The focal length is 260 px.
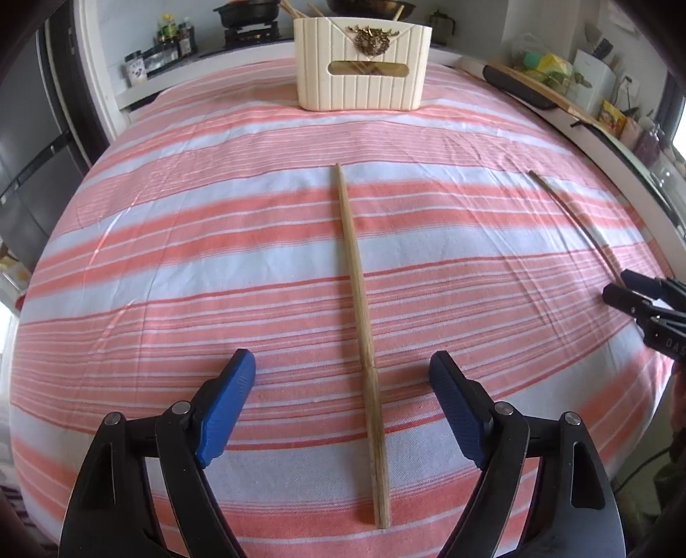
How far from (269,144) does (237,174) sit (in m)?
0.05

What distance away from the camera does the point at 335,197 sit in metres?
0.18

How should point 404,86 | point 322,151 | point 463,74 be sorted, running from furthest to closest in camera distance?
point 463,74 > point 404,86 > point 322,151

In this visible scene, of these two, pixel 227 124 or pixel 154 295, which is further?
pixel 227 124

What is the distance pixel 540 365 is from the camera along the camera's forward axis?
113 mm

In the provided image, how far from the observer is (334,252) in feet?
0.51

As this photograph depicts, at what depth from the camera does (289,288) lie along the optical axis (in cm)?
14.0

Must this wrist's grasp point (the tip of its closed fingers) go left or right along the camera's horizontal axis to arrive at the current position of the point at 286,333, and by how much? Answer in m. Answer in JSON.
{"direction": "left", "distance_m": 0.026}

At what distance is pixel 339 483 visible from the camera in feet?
0.29

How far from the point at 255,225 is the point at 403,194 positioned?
108mm

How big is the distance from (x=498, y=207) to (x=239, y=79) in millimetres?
534

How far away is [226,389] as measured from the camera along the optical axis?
0.266 ft

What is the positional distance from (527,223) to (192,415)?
249 millimetres

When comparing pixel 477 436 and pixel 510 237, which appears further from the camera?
pixel 510 237

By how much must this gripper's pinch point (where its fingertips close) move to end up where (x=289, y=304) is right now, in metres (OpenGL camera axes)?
(-0.026, 0.024, -0.004)

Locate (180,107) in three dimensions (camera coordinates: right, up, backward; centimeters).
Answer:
(-27.9, 30.7, -32.2)

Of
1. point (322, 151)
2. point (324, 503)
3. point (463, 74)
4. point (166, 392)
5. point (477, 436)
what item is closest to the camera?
point (477, 436)

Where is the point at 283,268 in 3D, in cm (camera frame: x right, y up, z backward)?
(-3.2, 0.9, -14.7)

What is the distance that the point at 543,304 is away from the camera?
0.14 meters

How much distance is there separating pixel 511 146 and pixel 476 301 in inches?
10.66

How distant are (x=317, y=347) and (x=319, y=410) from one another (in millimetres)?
31

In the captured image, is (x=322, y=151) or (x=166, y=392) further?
(x=322, y=151)

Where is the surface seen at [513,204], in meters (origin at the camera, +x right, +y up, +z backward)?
(0.152, 0.070, -0.190)

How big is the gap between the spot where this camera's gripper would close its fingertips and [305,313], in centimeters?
2.7

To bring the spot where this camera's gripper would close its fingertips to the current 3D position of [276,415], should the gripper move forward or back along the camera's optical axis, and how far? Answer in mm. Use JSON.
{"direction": "back", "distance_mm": 27}

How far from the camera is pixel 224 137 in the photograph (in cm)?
23.8

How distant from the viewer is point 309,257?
152 millimetres
